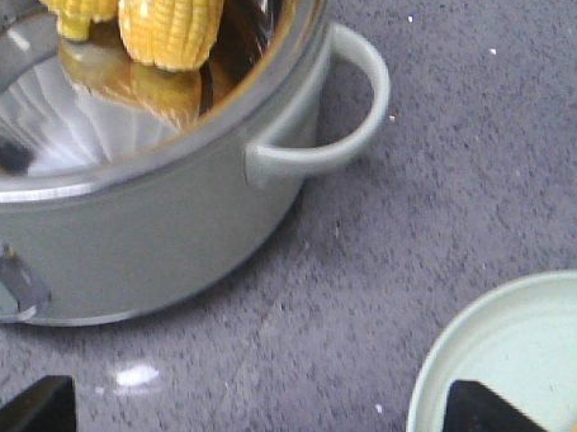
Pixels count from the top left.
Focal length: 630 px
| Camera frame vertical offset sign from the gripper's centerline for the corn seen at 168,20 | Up |
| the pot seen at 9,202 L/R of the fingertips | Left |
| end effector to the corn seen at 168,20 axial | 8.4 inches |
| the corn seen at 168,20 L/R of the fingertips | Left |
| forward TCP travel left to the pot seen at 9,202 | 4.1 inches |
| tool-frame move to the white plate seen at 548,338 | 5.9 inches to the right, 3.2 inches down, 7.5 inches forward |
